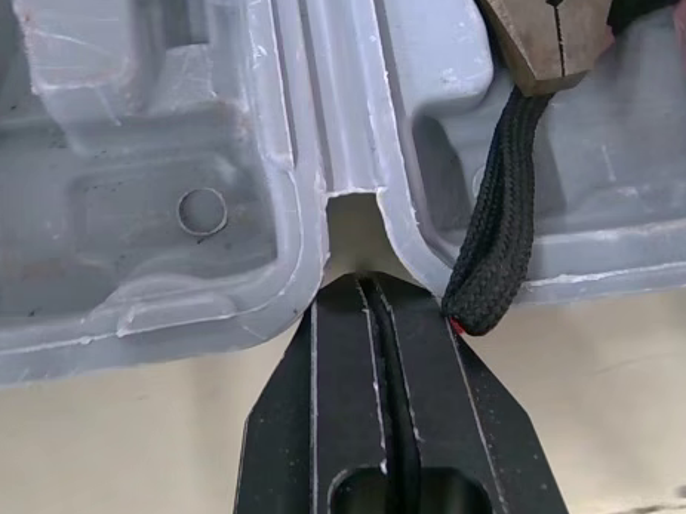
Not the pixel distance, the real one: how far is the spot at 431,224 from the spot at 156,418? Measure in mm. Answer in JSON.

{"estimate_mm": 60}

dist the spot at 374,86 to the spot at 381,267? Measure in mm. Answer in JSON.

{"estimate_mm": 32}

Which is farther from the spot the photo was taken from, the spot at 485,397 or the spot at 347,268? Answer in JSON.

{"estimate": "spot at 347,268"}

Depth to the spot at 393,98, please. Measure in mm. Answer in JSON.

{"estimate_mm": 92}

